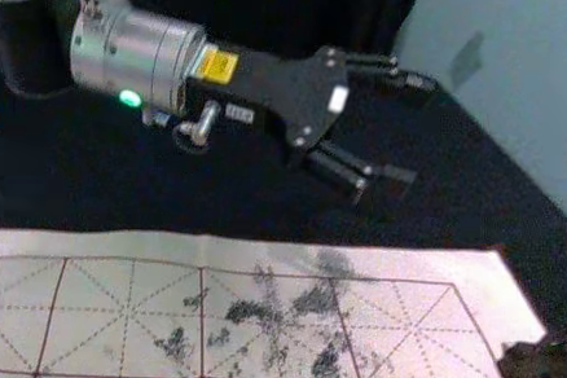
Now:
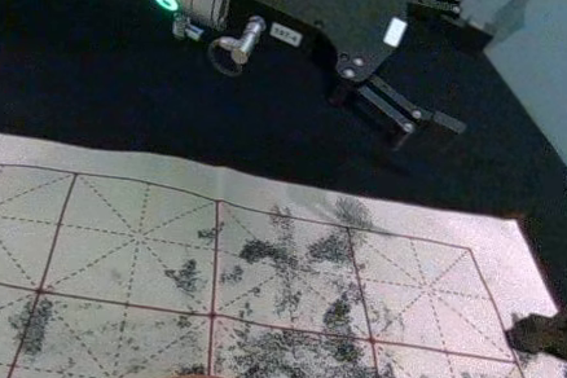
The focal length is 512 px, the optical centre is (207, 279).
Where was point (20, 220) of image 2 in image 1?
[15, 308]
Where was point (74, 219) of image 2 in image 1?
[66, 301]
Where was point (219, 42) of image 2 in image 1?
[179, 127]
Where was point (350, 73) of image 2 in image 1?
[300, 141]
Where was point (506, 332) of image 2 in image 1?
[498, 362]
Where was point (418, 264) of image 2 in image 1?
[402, 306]
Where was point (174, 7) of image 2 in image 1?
[137, 103]
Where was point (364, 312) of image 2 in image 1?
[352, 359]
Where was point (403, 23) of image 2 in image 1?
[345, 90]
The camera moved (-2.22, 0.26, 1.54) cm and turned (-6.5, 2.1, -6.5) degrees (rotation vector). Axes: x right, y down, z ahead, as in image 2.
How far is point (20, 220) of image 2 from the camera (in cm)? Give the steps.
In image 1: (15, 308)
Lens distortion: small
With the camera's turn undone = (15, 308) rotated by (6.5, -2.1, 6.5) degrees = (-6, 227)
Shift in x = -6 - 20 = -26 px
Pixels from centre = -6 - 207 = -213 px
Depth = (focal length * move right - pixels from centre * move ahead) / shift = (512 * (-2.22) - (-213) * 1.54) / (-26) = (-1136.64 - (-328.02)) / (-26) = -808.62 / (-26) = 31.1 cm
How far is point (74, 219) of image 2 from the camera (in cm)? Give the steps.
In image 1: (66, 301)
Lens distortion: small
With the camera's turn undone = (66, 301) rotated by (6.5, -2.1, 6.5) degrees = (47, 225)
Shift in x = 47 - 74 = -27 px
Pixels from centre = 47 - 207 = -160 px
Depth = (focal length * move right - pixels from centre * move ahead) / shift = (512 * (-2.22) - (-160) * 1.54) / (-27) = (-1136.64 - (-246.4)) / (-27) = -890.24 / (-27) = 33.0 cm
